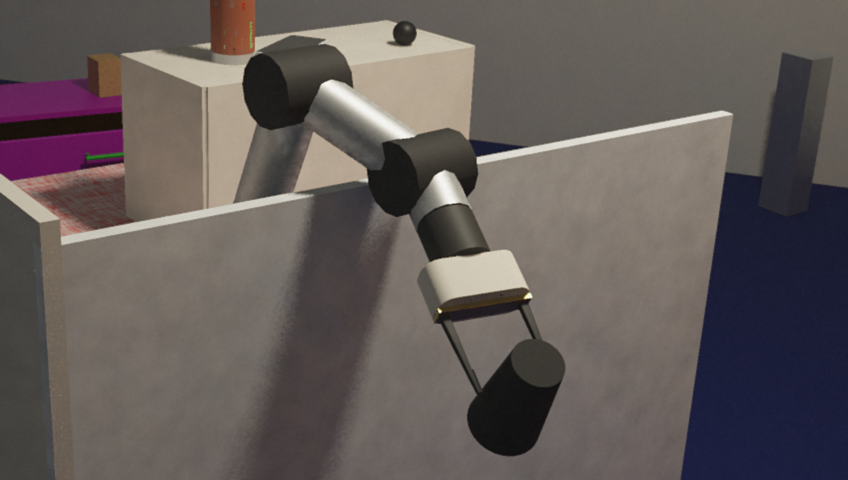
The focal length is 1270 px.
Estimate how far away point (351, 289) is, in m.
1.455
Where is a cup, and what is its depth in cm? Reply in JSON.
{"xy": [517, 399], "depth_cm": 119.6}
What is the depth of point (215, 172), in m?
1.827
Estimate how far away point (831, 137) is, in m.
4.769
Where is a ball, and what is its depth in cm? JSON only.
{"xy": [404, 33], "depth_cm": 205.7}
